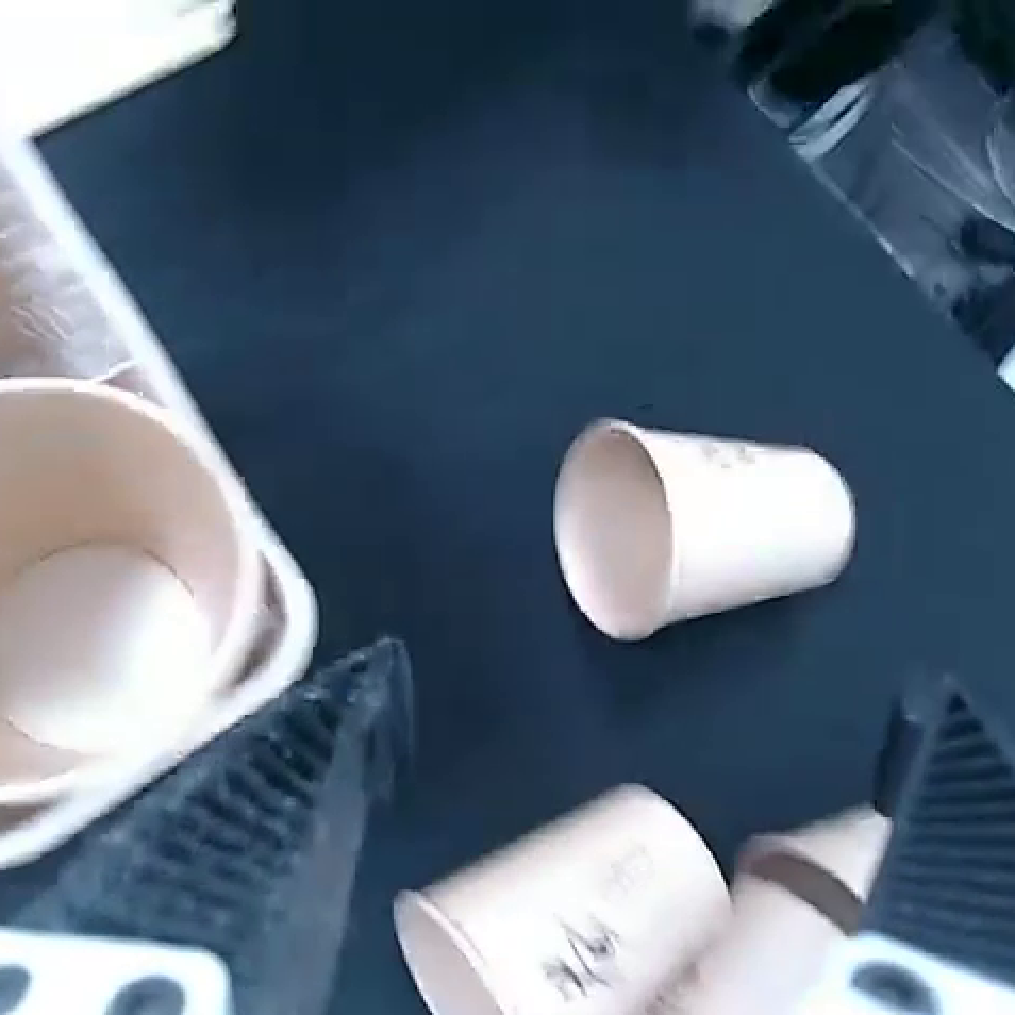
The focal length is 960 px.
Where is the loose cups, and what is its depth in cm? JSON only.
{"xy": [709, 530], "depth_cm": 32.2}
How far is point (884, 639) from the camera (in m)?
0.407
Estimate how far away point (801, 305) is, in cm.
42.2
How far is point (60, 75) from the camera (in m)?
0.343
